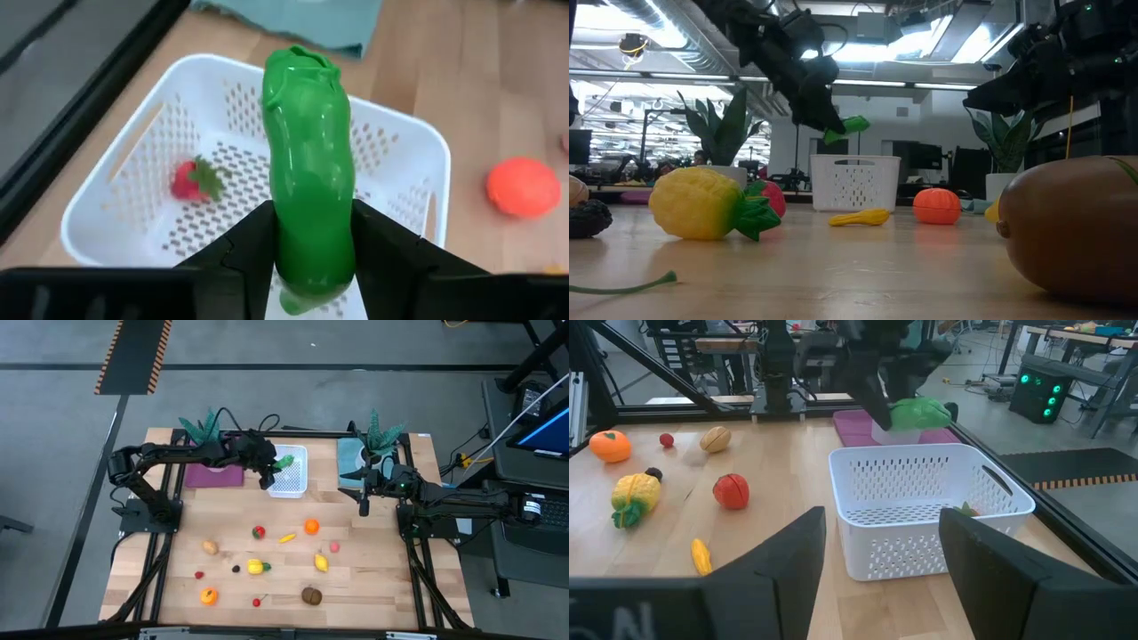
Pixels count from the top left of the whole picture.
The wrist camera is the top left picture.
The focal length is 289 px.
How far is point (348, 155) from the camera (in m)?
0.086
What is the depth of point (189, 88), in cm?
21.2
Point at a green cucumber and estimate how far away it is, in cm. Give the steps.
Location: (306, 169)
Opposite edges: (269, 182), (354, 175)
Apparent size = sqrt((354 - 269)**2 + (182 - 175)**2) = 85 px
True size ~ 2.5 cm
Depth = focal length * true size / apparent size = 289 * 2.5 / 85 = 8.5 cm
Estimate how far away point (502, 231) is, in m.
0.252
